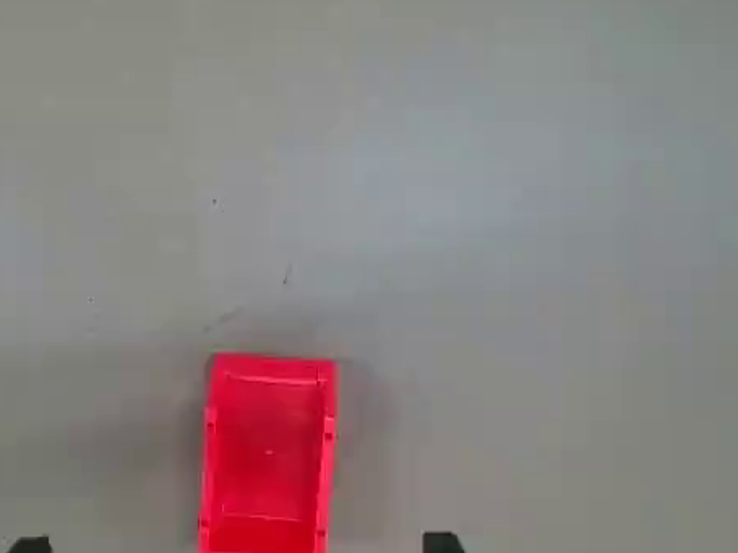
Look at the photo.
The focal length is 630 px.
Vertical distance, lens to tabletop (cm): 59.2
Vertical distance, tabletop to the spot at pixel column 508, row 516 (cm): 0.0
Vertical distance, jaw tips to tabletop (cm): 44.4
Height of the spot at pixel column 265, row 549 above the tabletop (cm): 6.0
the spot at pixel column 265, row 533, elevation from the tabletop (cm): 3.1
